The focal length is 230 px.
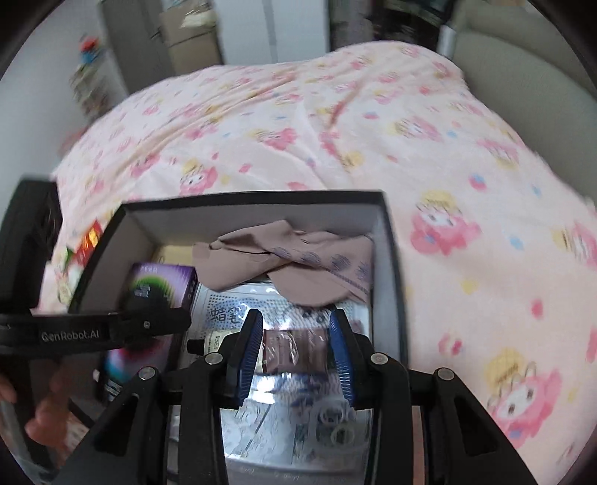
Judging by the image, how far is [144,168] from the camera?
15.95 inches

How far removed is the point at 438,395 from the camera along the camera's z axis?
5.6 cm

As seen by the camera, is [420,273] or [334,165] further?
[334,165]

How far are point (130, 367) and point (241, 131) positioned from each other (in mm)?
458

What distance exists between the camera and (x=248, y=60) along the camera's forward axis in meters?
1.198

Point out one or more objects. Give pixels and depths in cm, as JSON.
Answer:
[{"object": "beige cloth", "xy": [280, 261], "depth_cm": 21.9}, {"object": "brown packet", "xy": [295, 347], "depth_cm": 16.1}, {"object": "pink cartoon bedcover", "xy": [336, 131], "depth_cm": 37.9}, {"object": "purple carton", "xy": [161, 284], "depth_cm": 22.3}, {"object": "black-rimmed box", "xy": [261, 196], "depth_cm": 20.2}]

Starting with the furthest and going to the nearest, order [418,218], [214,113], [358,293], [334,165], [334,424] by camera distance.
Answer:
[214,113] > [334,165] > [418,218] > [358,293] > [334,424]

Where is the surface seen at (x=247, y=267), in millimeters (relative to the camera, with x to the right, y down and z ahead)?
(-47, 13, 219)

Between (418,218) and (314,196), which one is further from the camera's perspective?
(418,218)

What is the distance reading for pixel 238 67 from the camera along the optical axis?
69.9 centimetres

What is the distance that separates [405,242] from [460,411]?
0.700 feet

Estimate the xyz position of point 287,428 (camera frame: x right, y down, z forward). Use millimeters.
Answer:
(-7, 132, 137)

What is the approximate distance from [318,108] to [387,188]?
0.294 m

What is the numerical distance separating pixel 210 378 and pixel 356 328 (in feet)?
0.478

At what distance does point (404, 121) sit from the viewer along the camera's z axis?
1.113ft

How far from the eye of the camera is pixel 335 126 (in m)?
0.387

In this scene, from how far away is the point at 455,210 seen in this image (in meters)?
0.226

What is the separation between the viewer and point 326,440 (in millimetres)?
129
